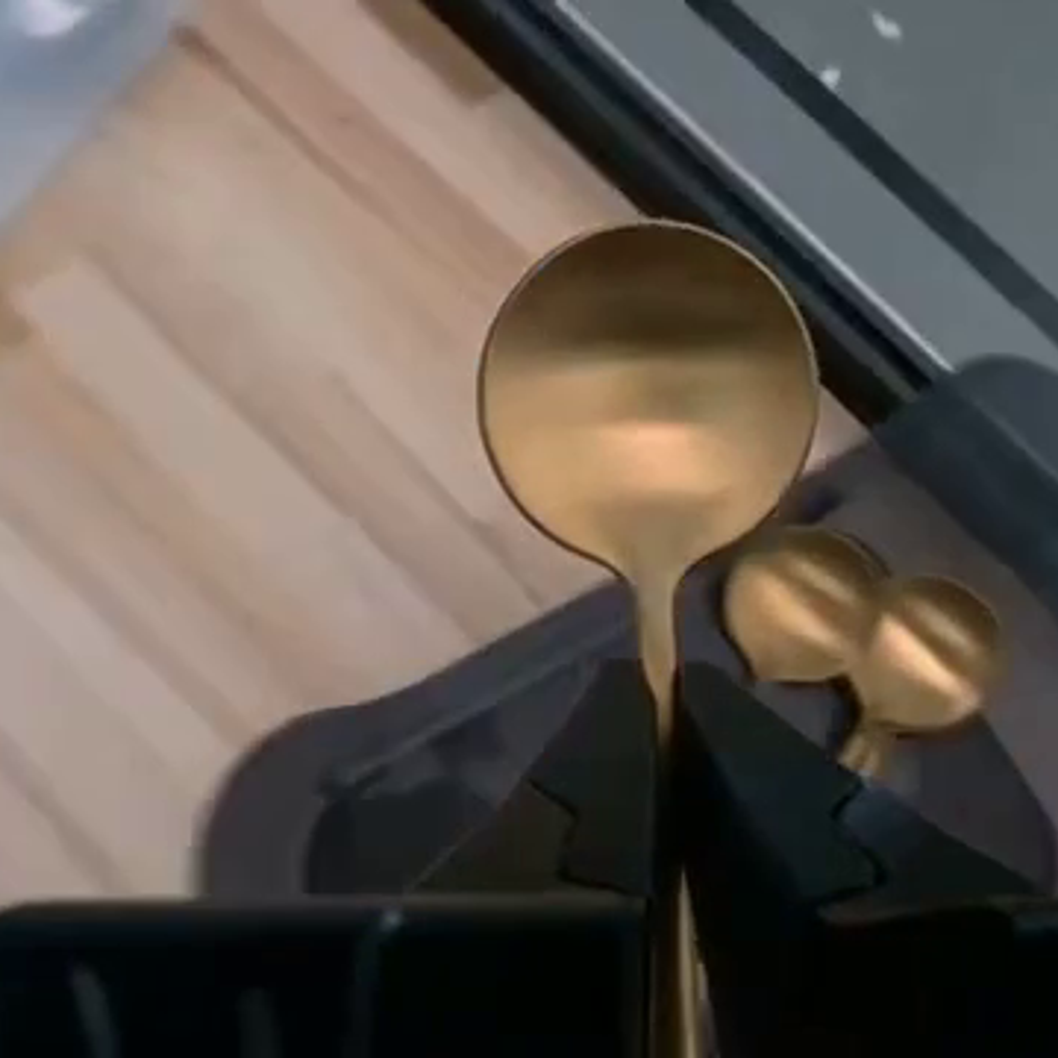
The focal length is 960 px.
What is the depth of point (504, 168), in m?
0.292
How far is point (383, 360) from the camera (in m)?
0.263
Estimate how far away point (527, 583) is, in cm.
25.3
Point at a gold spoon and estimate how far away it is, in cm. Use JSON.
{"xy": [645, 365], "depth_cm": 12.0}
